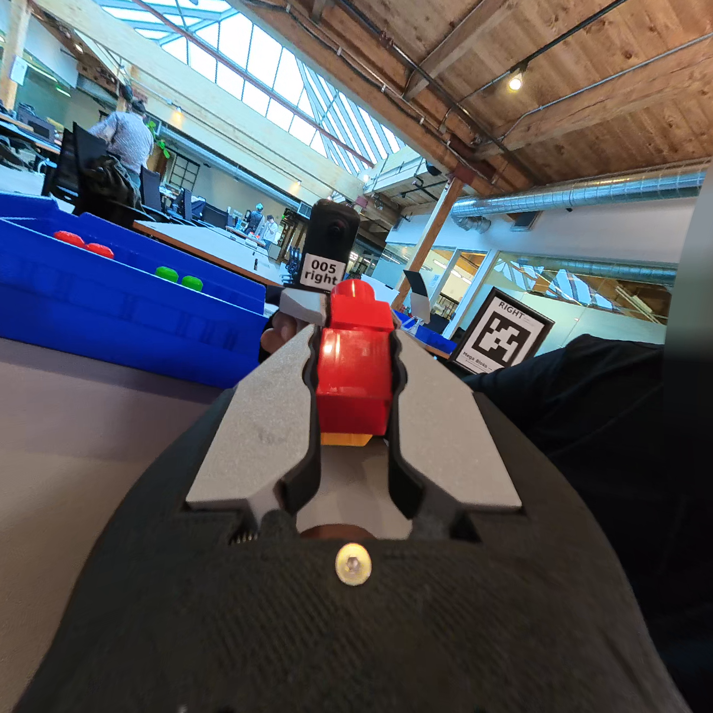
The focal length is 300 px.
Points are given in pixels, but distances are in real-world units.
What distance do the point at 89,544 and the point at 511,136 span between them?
15.515ft

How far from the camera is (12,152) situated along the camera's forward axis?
3.838 m

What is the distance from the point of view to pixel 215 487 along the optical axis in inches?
2.59

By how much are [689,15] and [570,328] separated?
2.813 meters

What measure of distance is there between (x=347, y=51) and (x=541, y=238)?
3.235 m

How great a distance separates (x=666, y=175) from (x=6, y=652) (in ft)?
13.233

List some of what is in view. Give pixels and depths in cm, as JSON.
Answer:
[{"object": "blue bin", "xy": [116, 305], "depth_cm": 27.3}, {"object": "yellow-orange block", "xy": [345, 439], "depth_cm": 14.3}, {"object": "framed marker board", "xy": [501, 335], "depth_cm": 104.2}, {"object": "red block", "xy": [353, 382], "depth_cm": 12.5}]

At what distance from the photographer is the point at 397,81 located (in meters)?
3.528

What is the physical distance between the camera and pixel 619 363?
1.188ft

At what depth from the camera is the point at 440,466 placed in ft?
0.231

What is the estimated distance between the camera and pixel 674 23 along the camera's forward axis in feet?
6.846

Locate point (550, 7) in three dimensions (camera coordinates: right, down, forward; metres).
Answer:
(1.498, -2.690, 2.309)

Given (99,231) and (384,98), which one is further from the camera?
(384,98)

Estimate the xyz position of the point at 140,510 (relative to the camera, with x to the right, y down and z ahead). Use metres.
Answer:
(-0.044, 0.031, 0.061)

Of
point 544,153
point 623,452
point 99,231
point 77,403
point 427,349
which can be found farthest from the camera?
point 544,153

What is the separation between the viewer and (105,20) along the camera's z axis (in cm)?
464.4

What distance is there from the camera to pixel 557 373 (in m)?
0.411

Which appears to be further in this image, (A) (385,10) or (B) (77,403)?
(A) (385,10)
